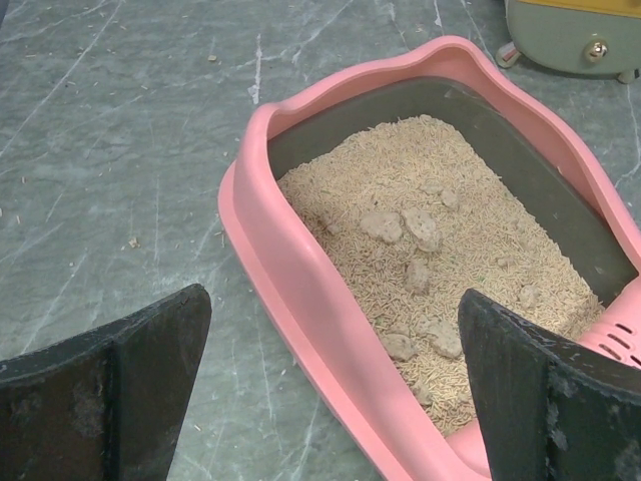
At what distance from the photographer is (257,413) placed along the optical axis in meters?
0.34

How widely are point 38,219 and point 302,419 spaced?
0.29 meters

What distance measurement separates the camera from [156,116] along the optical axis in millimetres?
453

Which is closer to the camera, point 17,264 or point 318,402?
point 318,402

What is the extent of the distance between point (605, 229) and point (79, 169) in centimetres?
47.1

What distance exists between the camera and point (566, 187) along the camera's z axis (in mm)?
358

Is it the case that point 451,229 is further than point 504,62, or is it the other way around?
point 504,62

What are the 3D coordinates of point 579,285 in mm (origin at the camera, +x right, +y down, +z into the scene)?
(235, 40, 373)

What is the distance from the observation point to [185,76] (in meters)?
0.48

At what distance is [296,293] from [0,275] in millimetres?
270

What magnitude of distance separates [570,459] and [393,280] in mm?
291

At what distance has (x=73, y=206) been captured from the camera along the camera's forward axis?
0.41 meters

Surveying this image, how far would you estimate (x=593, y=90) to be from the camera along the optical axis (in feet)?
1.62

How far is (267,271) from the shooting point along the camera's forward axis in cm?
30.9

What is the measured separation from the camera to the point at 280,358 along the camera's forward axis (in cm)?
35.6

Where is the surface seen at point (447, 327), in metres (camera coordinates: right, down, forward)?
(0.106, 0.072, 0.352)
